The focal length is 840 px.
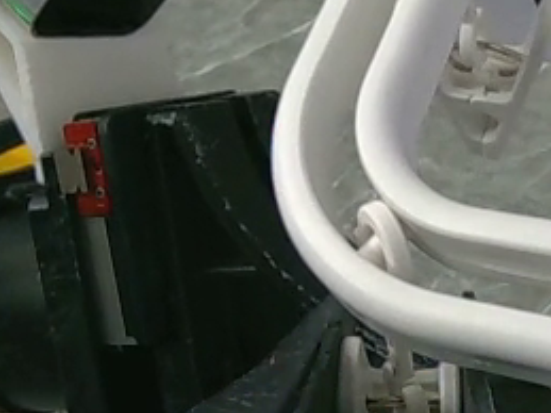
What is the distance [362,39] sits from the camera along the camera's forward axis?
0.410ft

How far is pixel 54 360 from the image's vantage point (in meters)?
0.208

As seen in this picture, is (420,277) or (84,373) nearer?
(420,277)

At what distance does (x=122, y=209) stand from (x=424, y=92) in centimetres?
8.4

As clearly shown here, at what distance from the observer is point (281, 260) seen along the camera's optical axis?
0.623 feet

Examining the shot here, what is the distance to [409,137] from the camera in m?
0.117

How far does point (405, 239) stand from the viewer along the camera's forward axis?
4.24 inches

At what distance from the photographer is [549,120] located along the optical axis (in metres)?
0.631

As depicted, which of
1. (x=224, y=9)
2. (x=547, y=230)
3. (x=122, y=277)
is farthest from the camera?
(x=224, y=9)

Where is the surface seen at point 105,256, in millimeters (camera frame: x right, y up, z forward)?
(-35, -11, 188)

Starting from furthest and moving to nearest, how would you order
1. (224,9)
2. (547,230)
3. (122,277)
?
(224,9) → (122,277) → (547,230)

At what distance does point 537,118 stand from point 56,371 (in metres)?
0.509

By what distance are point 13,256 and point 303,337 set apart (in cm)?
11.2

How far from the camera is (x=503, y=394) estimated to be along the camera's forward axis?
0.095 m

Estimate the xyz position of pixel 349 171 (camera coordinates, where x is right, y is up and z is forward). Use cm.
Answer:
(1.0, 0.5, 11.5)

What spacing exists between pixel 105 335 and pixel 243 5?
0.655 m

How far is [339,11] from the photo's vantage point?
124mm

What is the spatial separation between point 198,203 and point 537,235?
0.107 m

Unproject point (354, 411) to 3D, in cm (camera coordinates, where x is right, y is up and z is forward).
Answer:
(1.2, -3.1, 12.5)

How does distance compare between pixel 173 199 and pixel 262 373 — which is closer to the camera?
pixel 262 373

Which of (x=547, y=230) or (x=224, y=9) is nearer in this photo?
(x=547, y=230)

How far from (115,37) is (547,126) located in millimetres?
490

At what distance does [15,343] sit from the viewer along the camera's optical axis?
0.211 m
